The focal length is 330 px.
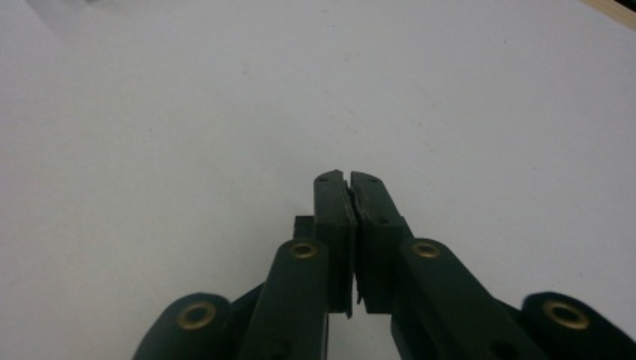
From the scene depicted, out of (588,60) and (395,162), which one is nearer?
(395,162)

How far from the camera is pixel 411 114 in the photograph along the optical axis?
184 millimetres

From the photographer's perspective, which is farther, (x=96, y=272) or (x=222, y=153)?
(x=222, y=153)

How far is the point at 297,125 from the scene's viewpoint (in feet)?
0.554

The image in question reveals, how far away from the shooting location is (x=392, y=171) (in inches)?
6.41

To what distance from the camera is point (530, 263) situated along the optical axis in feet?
0.489

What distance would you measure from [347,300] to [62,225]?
12.0 cm

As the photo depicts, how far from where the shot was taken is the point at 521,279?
14.5 cm

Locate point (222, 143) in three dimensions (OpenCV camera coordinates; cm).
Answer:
(-4.6, -1.7, 15.8)

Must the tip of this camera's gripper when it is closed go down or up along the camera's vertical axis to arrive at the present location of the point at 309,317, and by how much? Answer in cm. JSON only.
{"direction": "down", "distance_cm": 1.6}

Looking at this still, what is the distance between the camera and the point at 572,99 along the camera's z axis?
21.1cm

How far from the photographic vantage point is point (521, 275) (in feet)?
0.478

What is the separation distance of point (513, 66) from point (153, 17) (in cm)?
23.3

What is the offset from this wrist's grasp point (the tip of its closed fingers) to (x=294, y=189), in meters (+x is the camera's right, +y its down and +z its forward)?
(-0.019, -0.002, 0.038)

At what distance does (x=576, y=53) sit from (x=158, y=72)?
28.6cm

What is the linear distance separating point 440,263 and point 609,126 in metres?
0.216

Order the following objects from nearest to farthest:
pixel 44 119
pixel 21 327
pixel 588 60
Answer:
1. pixel 21 327
2. pixel 44 119
3. pixel 588 60

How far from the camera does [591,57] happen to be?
0.782 feet

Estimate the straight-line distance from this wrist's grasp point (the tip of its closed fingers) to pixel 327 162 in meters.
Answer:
0.050

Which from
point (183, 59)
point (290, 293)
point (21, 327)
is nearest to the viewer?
point (290, 293)

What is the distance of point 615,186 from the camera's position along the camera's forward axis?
0.180m

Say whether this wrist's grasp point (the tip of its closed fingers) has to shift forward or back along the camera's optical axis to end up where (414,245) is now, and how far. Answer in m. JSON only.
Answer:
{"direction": "back", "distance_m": 0.039}

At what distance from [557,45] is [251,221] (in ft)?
0.843

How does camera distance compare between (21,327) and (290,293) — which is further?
(21,327)

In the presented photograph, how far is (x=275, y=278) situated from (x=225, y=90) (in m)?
0.135

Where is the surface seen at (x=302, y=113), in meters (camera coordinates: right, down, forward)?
(-0.008, -0.035, 0.173)

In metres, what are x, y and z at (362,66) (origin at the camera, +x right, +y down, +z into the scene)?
(0.027, -0.068, 0.197)
